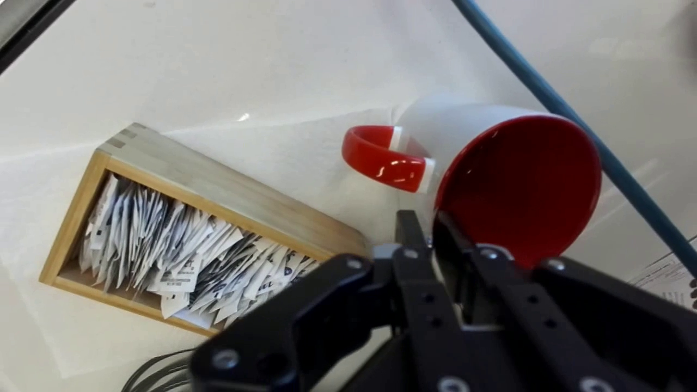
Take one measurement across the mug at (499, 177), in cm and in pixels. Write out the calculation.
Physical size ≈ 14.0 cm
Endpoints: (351, 128), (593, 208)
Size in the image = sqrt((593 - 351)^2 + (208 - 128)^2) = 255 px
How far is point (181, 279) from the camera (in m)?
0.237
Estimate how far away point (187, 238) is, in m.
0.230
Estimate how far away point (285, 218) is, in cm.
26.2
